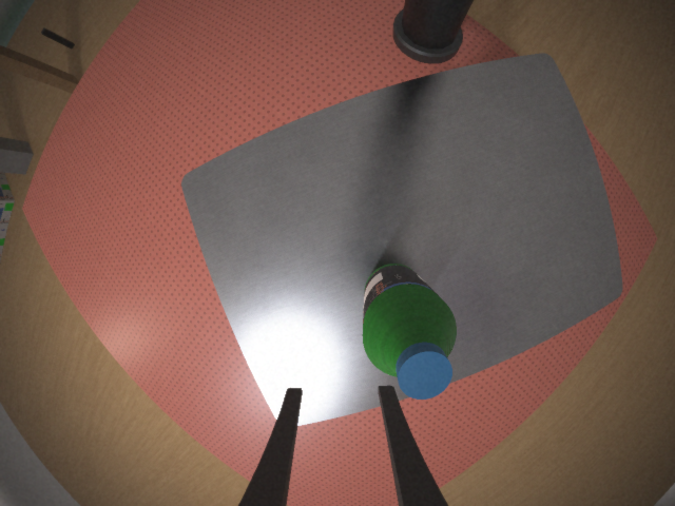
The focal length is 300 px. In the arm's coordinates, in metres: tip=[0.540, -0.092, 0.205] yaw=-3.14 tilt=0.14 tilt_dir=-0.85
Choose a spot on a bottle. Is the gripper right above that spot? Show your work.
Bottle: at (405, 327)
Spot straight below the gripper: (356, 289)
Offset right in the image ≈ 0.036 m
Offset up in the image ≈ 0.013 m, after correcting for the viewing angle (in raw pixels, the point is below the landing spot)
Image right, in the arm's axes = (cos(yaw), sin(yaw)) = (cos(-3.14), sin(-3.14)) = (-1.000, -0.002)
Image up, in the arm's axes = (-sin(yaw), cos(yaw)) = (0.002, -1.000)
Move = offset right × image right + offset up × image up = 0.036 × (-1.000, -0.002) + 0.013 × (0.002, -1.000) = (-0.036, -0.013) m
Target = tip + move = (0.540, -0.092) + (-0.036, -0.013) = (0.504, -0.105) m
Distance to move = √((-0.036)² + (-0.013)²) = 0.038 m
Lined up (within 0.02 m)? 0.038 ≥ 0.02, so no
